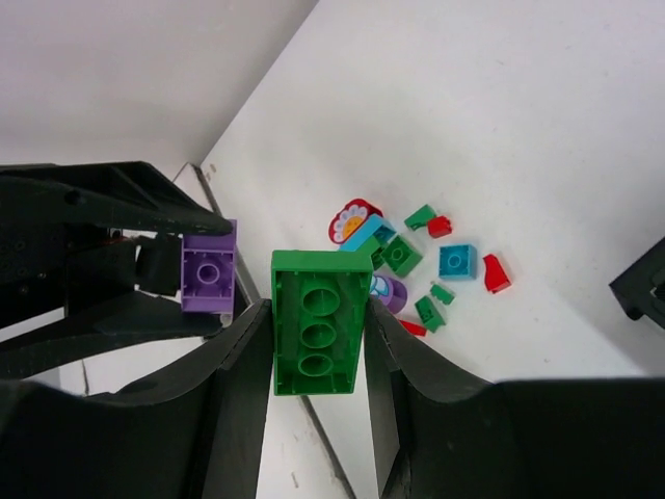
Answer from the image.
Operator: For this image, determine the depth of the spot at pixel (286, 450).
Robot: Around 19.4 in.
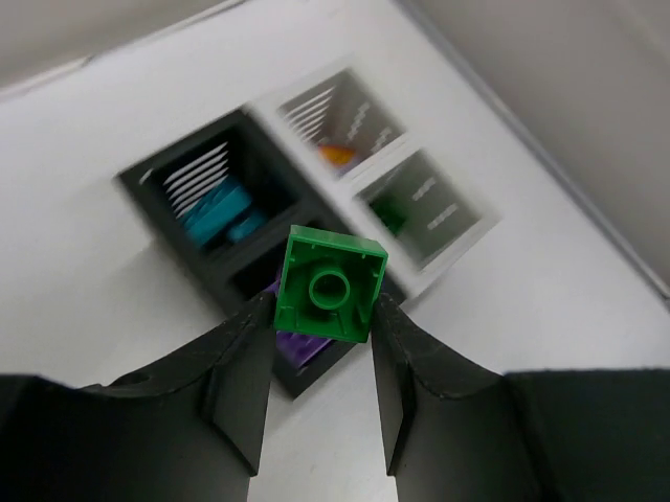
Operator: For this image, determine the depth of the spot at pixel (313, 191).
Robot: Around 11.7 in.
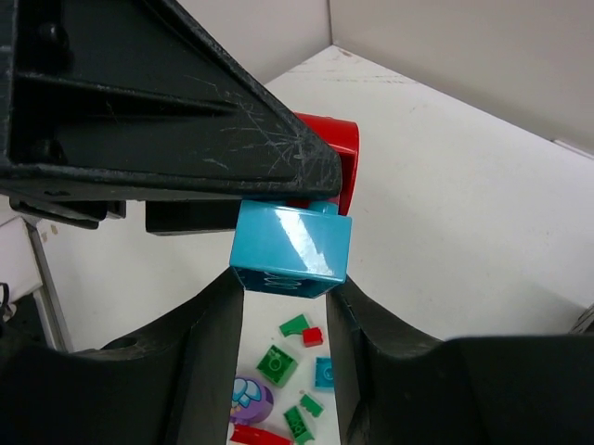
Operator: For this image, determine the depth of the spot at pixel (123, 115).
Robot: Around 3.7 in.
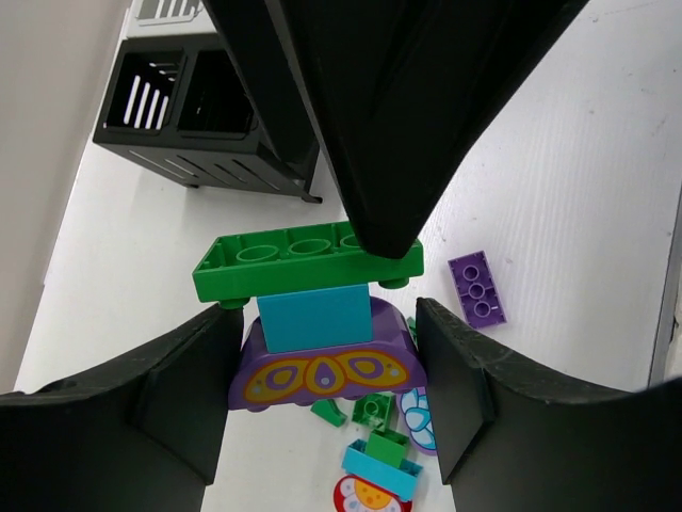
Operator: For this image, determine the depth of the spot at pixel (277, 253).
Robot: Around 4.8 in.
